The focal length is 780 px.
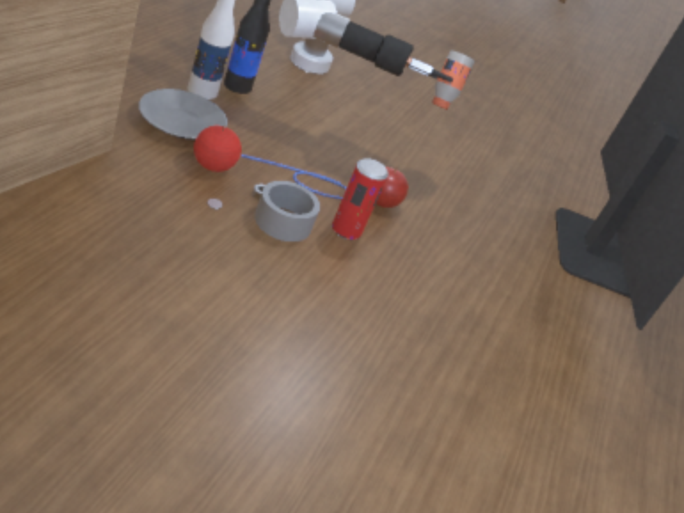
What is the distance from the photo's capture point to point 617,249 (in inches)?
60.53

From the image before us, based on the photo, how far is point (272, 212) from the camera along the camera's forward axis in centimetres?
120.2

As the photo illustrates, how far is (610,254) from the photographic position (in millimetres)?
1513

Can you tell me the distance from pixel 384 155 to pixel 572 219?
39.7 cm

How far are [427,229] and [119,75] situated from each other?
58.8cm

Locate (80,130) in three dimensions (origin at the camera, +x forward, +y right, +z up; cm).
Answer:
(116.0, -40.0, 19.3)

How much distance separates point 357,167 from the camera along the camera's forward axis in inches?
47.74

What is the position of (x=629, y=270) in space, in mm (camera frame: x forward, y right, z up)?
(1340, 483, -21)

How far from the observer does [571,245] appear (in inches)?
58.65

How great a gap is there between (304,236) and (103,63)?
407mm

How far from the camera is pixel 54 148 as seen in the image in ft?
3.71

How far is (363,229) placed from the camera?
1.28m

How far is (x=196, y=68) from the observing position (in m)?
1.45

